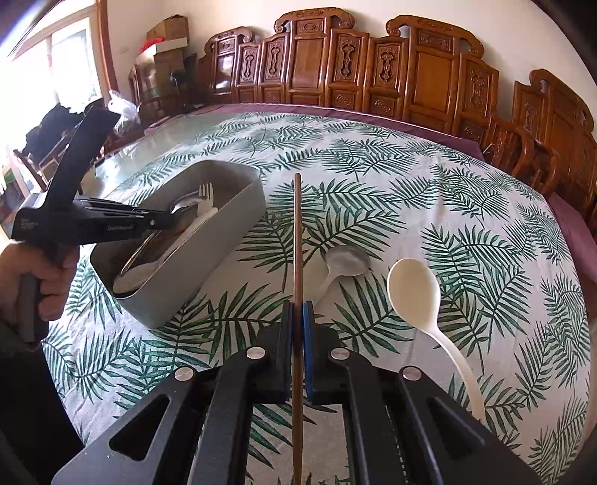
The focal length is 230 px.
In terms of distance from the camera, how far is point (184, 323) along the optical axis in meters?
0.185

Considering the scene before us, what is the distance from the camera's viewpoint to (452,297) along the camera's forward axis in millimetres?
186

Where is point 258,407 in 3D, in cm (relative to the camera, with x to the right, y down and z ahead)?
(-2.8, 11.2, 13.7)

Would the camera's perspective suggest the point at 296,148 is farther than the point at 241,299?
Yes

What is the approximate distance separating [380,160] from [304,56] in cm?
116.5

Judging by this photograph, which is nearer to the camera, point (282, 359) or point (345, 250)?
point (282, 359)

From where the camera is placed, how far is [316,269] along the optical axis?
220 millimetres

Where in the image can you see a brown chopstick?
(297, 231)

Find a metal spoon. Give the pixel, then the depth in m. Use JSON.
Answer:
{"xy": [345, 261], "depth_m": 0.224}

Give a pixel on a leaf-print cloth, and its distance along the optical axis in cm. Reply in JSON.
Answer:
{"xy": [410, 194], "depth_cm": 30.0}

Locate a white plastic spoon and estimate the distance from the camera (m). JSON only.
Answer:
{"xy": [414, 287], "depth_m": 0.178}

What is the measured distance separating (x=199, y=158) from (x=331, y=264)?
0.376 metres

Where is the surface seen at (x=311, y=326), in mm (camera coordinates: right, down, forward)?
(6, 33, 97)

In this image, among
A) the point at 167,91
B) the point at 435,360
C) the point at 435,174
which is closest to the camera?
the point at 435,360

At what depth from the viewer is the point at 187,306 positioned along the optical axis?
0.197m

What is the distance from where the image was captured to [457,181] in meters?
0.331

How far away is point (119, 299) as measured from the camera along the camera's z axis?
0.141 m

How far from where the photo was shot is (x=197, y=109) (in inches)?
54.55

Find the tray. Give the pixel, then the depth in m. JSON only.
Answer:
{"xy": [224, 239], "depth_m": 0.224}

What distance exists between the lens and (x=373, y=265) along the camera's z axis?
22.0cm

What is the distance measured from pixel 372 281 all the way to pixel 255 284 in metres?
0.110

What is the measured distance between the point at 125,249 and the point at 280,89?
1390mm
